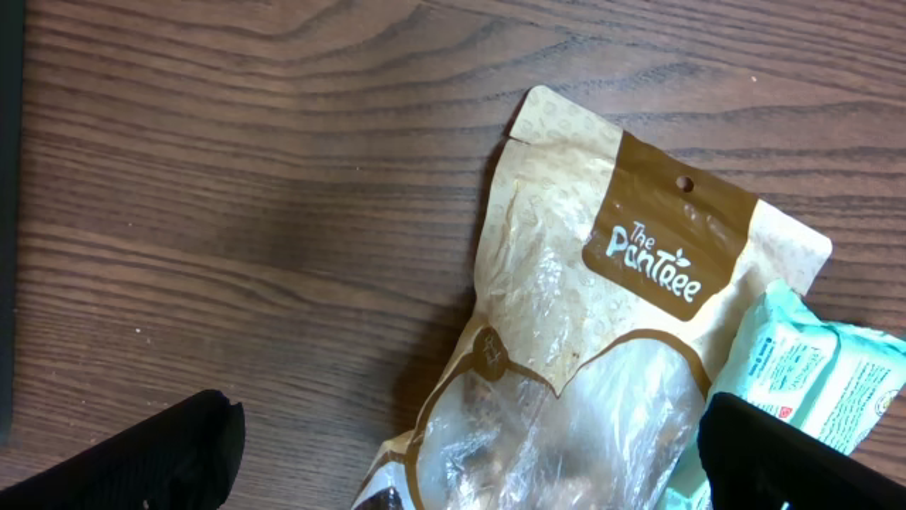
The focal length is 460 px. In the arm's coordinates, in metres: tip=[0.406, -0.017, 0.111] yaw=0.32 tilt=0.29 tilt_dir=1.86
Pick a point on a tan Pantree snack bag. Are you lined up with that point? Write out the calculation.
Tan Pantree snack bag: pixel (633, 252)
Spot straight below the gripper: (450, 287)
Offset right in the image ≈ 0.072 m
Offset up in the image ≈ 0.021 m
Image right, in the arm's axes = (cos(yaw), sin(yaw)) = (cos(0.32), sin(0.32)) = (0.949, 0.315)
Image up, in the arm's axes = (-sin(yaw), cos(yaw)) = (-0.315, 0.949)
Move = offset right · image right + offset up · image up = 0.072 · (0.949, 0.315) + 0.021 · (-0.315, 0.949) = (0.062, 0.043) m
New position = tip + move = (0.406, -0.017) + (0.062, 0.043) = (0.468, 0.026) m
Length of the move = √(0.062² + 0.043²) = 0.075 m
Lined up (within 0.02 m)? 0.075 ≥ 0.02, so no
